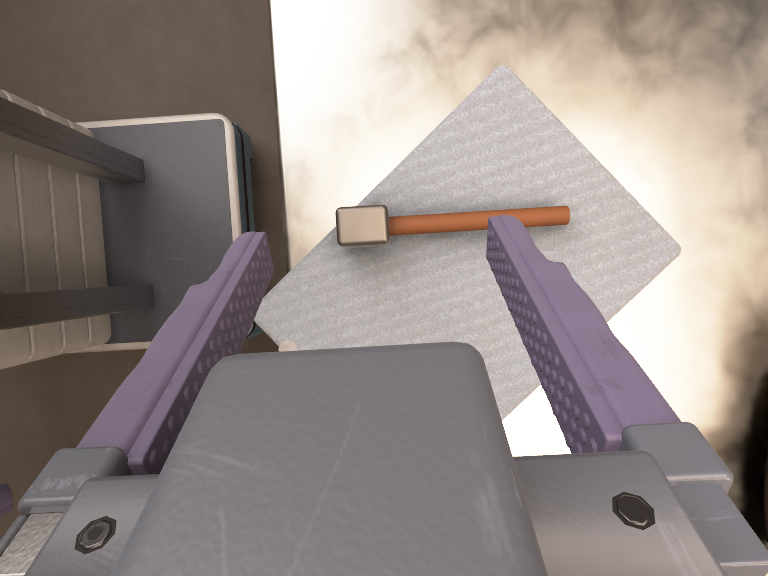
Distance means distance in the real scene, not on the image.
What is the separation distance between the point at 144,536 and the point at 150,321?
3.886 ft

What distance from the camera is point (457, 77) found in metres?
0.45

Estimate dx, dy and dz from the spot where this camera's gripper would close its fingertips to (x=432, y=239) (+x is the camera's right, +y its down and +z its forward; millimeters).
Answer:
(50, -32, 275)

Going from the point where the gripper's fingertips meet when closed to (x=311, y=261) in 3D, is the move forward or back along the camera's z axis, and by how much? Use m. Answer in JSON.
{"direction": "forward", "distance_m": 0.279}

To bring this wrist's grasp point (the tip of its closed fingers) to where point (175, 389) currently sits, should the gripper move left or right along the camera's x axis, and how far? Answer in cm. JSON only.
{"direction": "left", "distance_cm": 4.2}

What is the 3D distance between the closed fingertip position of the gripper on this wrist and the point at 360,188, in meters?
0.31

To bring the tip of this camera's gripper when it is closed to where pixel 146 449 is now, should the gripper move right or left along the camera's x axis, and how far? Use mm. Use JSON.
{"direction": "left", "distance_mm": 41}

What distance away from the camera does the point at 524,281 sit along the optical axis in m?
0.12

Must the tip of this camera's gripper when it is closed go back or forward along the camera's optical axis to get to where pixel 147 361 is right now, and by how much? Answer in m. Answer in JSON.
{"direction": "back", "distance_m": 0.065}

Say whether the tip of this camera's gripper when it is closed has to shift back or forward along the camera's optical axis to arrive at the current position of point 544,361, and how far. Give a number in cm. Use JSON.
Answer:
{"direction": "back", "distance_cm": 6.0}

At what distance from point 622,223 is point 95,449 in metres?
0.47

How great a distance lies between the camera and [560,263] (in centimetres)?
12.8

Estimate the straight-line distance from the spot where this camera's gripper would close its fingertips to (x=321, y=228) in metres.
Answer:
0.31

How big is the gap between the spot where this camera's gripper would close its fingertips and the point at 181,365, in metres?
0.09

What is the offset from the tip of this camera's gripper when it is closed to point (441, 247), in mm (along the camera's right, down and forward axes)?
(59, -24, 275)

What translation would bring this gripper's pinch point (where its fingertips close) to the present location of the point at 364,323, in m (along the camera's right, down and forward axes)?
(-0.017, 0.052, 0.280)

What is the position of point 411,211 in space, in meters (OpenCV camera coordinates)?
(0.027, -0.076, 0.442)

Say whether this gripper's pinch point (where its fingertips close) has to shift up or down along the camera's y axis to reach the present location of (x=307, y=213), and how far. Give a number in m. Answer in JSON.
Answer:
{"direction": "up", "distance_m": 0.061}

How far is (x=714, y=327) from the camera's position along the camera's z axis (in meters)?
0.46

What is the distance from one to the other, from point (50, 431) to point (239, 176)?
97.3cm
